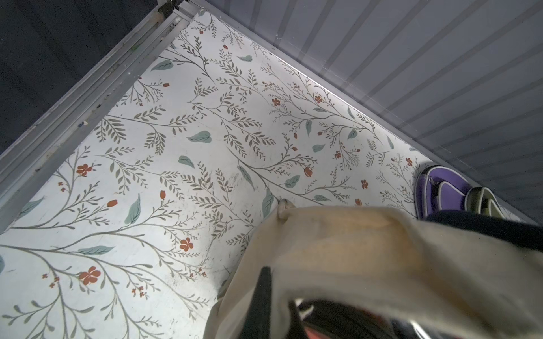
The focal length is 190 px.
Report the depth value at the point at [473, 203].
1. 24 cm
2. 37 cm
2
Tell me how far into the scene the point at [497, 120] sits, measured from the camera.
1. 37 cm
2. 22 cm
1
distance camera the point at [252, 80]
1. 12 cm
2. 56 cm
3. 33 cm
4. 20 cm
3
